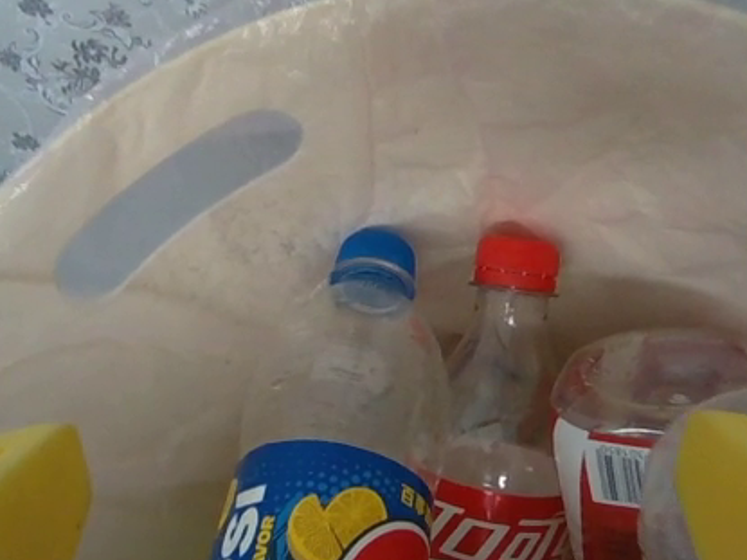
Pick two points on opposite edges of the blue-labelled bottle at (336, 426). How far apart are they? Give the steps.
True size ≈ 5.9 cm
Edge pixels: (244, 414), (442, 441)
Size in the image = √((442 - 244)² + (441 - 414)²) = 200 px
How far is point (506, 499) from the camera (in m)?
0.223
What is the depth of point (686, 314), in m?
0.236
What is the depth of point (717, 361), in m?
0.204
